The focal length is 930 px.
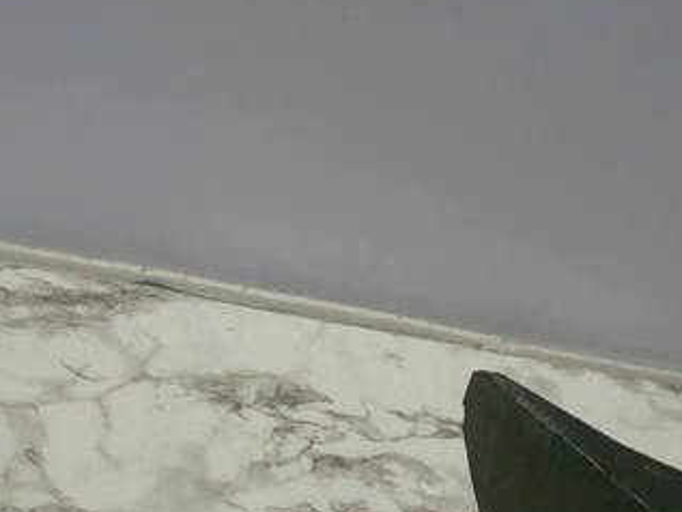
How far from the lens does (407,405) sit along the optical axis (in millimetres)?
612

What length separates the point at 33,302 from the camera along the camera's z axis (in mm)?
596

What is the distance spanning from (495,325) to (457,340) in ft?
0.167

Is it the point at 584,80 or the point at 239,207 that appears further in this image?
the point at 239,207

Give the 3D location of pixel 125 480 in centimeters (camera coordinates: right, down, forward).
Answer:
(-12.6, 13.1, 52.8)

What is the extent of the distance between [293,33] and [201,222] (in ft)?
0.549

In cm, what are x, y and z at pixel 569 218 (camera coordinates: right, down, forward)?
(15.0, -2.5, 64.4)

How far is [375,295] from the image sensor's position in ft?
2.225

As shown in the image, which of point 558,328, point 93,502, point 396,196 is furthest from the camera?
point 558,328

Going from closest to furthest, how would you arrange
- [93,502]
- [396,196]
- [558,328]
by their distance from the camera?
[93,502], [396,196], [558,328]

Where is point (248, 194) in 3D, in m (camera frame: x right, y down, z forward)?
(-0.065, -0.042, 0.638)

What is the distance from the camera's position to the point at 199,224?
2.154 feet

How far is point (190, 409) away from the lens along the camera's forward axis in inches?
22.45

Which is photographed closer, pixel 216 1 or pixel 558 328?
pixel 216 1

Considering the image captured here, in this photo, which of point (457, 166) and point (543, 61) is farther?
point (457, 166)

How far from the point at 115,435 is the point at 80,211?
184mm

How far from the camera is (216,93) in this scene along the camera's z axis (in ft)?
1.906

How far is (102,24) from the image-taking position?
545 millimetres

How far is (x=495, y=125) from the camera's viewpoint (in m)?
0.596

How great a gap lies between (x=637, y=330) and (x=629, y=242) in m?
0.081

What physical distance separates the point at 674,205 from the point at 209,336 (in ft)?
1.033

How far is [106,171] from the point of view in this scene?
627 millimetres

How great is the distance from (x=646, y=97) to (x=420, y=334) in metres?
0.210
